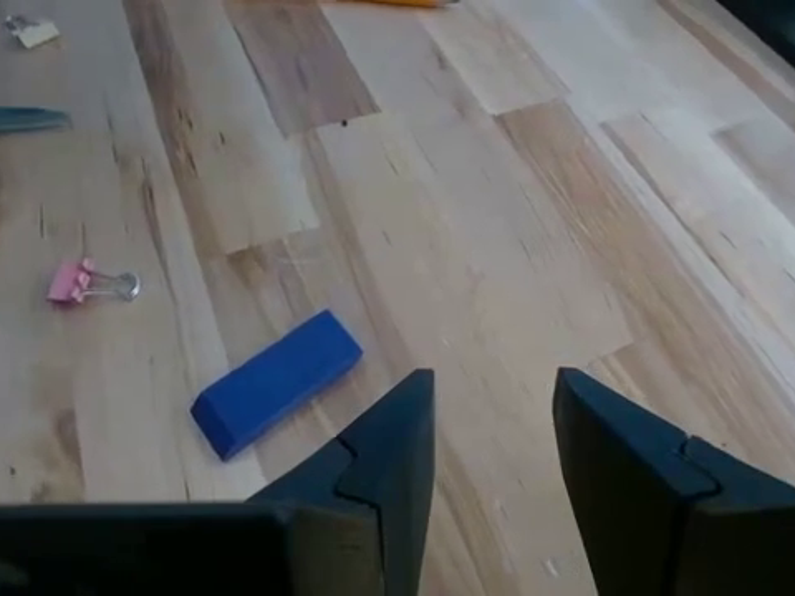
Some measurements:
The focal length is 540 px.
If this shot were printed on clear film and looked at from the front, would the small purple block at (x=277, y=384) appear on the right or left of the pink binder clip?
Answer:
right
In Hebrew reading order, which of the small purple block at (x=277, y=384) or the pink binder clip would be read first?
Answer:
the small purple block
Cutting away the image from the top down, is the small purple block at (x=277, y=384) gone before the pink binder clip?
Answer:
no
